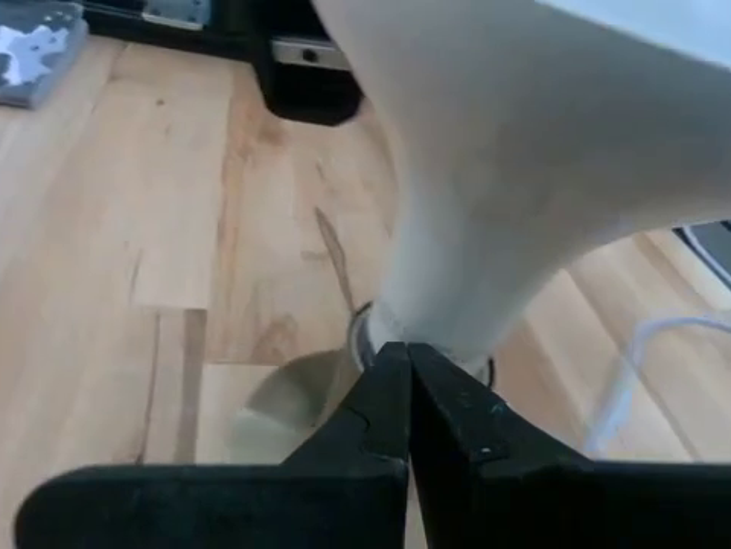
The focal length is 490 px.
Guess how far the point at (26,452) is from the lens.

163 mm

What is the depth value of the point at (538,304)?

290 mm

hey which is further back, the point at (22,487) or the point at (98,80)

the point at (98,80)

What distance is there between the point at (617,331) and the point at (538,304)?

49 mm

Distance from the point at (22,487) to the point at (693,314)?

368 mm

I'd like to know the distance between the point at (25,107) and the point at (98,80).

67 mm

